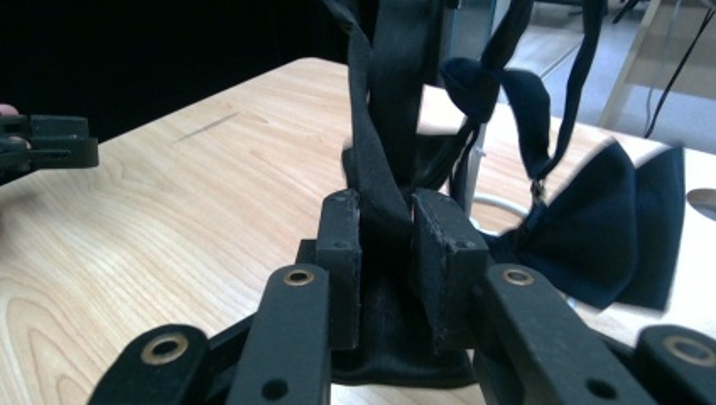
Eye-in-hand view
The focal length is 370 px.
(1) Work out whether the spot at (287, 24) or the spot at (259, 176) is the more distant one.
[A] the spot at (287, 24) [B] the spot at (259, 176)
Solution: [A] the spot at (287, 24)
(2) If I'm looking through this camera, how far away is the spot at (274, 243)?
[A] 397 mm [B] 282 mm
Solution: [B] 282 mm
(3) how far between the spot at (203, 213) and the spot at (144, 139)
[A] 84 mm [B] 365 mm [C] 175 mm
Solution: [C] 175 mm
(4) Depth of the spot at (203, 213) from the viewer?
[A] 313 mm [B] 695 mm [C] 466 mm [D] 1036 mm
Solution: [A] 313 mm
